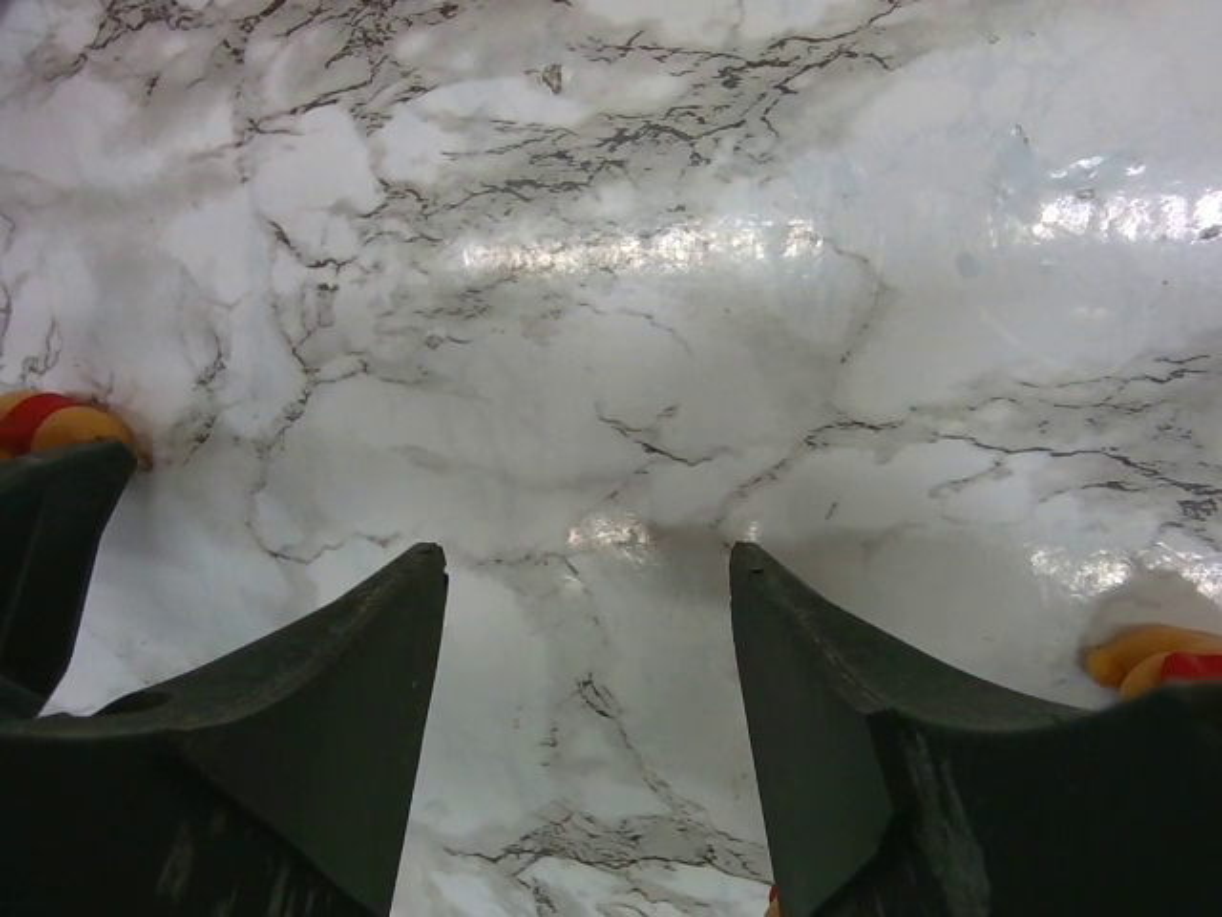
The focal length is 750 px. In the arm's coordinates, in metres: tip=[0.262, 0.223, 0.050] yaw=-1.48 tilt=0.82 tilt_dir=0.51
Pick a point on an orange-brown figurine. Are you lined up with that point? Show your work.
Orange-brown figurine: pixel (35, 421)
Going straight down, the gripper lands at: (650, 524)
Gap right in the image ≈ -0.197 m
Gap up in the image ≈ 0.023 m
Image right, in the arm's axes = (cos(yaw), sin(yaw)) = (cos(-1.48), sin(-1.48)) = (0.091, -0.996)
Image up, in the arm's axes = (-sin(yaw), cos(yaw)) = (0.996, 0.091)
Move = gap right × image right + gap up × image up = -0.197 × (0.091, -0.996) + 0.023 × (0.996, 0.091) = (0.005, 0.198) m
Goal = tip + move = (0.262, 0.223) + (0.005, 0.198) = (0.267, 0.421) m
Length of the move = √(0.005² + 0.198²) = 0.198 m
Lined up (within 0.02 m)? 0.198 ≥ 0.02, so no
